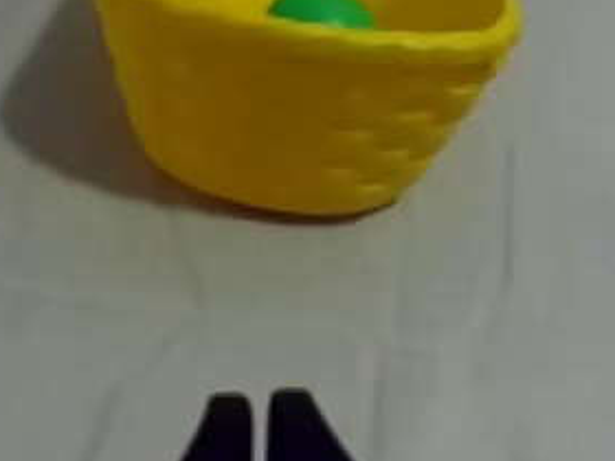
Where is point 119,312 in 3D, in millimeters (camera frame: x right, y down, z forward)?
(-79, 35, 352)

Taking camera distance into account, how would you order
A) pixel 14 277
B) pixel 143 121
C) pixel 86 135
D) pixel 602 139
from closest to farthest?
pixel 14 277
pixel 143 121
pixel 86 135
pixel 602 139

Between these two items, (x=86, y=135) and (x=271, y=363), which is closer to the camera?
(x=271, y=363)

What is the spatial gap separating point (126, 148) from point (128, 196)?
0.04 metres

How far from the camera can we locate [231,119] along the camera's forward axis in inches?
14.23

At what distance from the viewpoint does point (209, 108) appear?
1.184ft

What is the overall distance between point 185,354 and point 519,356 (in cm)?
15.0

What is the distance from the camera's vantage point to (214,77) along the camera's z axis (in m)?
0.35

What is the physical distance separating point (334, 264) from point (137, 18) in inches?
5.67

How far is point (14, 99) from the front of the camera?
441 mm

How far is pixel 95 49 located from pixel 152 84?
136 millimetres

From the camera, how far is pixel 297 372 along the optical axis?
0.35 metres

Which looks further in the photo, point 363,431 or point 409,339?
point 409,339

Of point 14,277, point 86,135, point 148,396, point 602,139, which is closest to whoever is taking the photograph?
point 148,396

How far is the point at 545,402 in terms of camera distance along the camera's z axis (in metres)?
0.36

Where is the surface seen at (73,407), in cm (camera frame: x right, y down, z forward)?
(-9.0, 6.8, 31.5)

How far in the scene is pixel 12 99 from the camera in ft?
1.45

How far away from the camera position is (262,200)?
0.40 m

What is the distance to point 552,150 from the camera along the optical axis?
49.4cm

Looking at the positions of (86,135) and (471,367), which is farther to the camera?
(86,135)

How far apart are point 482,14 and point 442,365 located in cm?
17.3

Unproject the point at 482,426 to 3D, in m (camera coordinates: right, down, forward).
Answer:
(0.074, 0.082, 0.345)

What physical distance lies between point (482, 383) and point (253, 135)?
14.7 centimetres
